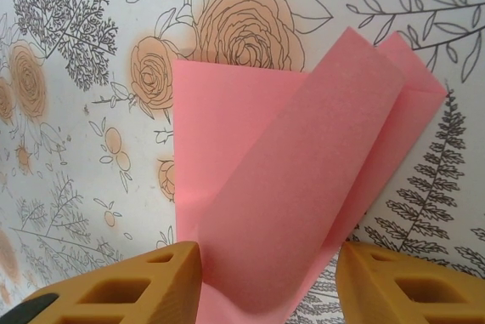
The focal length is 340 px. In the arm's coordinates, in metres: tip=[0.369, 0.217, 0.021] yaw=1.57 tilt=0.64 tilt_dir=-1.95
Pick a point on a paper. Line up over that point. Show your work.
Paper: pixel (287, 187)
Where the gripper would land: (273, 257)
Error right in the image ≈ 0.005 m
Error up in the image ≈ 0.023 m
Image right, in the arm's axes = (cos(yaw), sin(yaw)) = (cos(1.57), sin(1.57)) = (0.001, 1.000)
Image up, in the arm's axes = (-sin(yaw), cos(yaw)) = (-1.000, 0.001)
Move = error right * image right + error up * image up = 0.005 * (0.001, 1.000) + 0.023 * (-1.000, 0.001) = (-0.023, 0.005) m
Goal = tip + move = (0.369, 0.217) + (-0.023, 0.005) = (0.346, 0.222) m
Distance to move = sqrt((-0.023)^2 + 0.005^2) = 0.024 m
Lined up before moving (within 0.02 m)? 0.024 >= 0.02, so no
